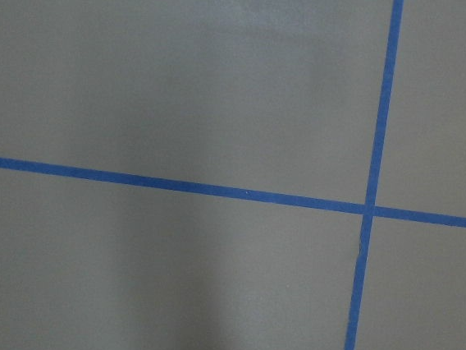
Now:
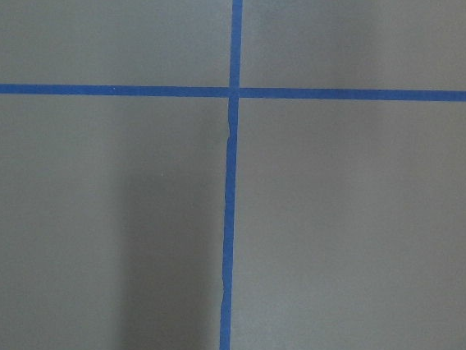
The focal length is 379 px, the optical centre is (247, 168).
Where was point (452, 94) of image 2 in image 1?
out of view
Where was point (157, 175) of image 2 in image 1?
[284, 285]
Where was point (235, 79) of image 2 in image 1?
[372, 197]
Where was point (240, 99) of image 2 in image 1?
[374, 218]
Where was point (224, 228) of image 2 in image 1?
[345, 343]
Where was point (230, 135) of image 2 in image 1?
[360, 252]
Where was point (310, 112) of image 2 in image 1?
[441, 237]
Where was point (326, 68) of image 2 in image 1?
[461, 196]
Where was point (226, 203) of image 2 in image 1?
[350, 319]
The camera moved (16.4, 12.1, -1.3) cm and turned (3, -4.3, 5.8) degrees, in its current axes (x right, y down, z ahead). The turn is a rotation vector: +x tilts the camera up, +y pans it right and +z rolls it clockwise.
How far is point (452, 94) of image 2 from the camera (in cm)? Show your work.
In image 1: out of view, so can't triangulate
Depth ≈ 35.8 cm
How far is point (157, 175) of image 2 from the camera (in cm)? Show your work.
In image 1: (284, 285)
Lens distortion: small
Without the rotation = (284, 285) rotated by (-3, 4.3, -5.8) degrees = (327, 303)
Parallax in x = 327 − 157 = 170 px
Pixels from centre = 327 − 247 = 80 px
Depth = (focal length × move right − pixels from centre × move ahead) / parallax = (379 × 16.4 − 80 × (-1.3)) / 170 = (6215.6 − (-104)) / 170 = 6319.6 / 170 = 37.2 cm
